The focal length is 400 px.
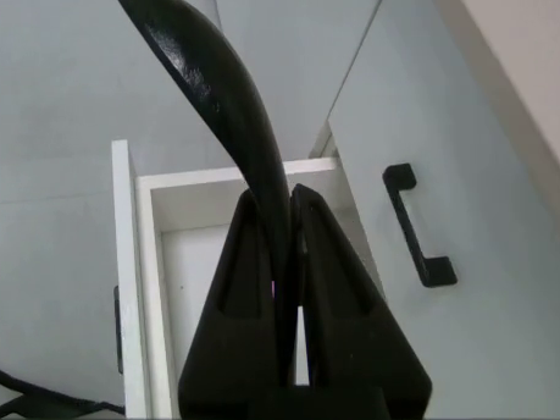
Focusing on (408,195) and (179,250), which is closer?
(408,195)

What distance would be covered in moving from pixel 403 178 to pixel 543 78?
0.129 m

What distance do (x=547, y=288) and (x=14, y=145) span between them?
113.5 cm

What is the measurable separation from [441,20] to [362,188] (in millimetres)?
184

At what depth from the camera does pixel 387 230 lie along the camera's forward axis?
389 millimetres

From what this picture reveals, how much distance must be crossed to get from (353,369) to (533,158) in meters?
0.188

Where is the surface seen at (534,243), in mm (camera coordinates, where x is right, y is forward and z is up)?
(143, 233, -19)

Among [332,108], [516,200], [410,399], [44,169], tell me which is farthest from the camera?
[44,169]

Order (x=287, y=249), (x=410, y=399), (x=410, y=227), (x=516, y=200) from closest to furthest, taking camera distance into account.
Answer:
1. (x=410, y=399)
2. (x=287, y=249)
3. (x=516, y=200)
4. (x=410, y=227)

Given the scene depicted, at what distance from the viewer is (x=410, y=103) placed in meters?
0.330

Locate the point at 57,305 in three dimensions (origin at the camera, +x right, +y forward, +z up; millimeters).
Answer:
(-488, 836, -211)

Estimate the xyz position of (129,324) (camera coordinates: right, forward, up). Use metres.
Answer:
(-0.138, 0.355, -0.105)

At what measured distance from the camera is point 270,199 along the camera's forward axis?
95mm

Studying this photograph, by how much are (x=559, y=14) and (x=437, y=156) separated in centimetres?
11.0

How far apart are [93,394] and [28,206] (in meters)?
0.465

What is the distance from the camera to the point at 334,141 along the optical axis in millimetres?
518

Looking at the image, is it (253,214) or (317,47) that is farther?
(317,47)

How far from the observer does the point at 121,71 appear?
1.092 m

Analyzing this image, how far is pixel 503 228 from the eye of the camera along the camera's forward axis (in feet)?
0.831

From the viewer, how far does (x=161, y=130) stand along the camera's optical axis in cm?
103.0

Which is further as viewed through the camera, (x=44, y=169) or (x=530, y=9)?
(x=44, y=169)

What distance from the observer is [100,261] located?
883mm

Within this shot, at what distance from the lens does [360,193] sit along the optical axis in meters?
0.435
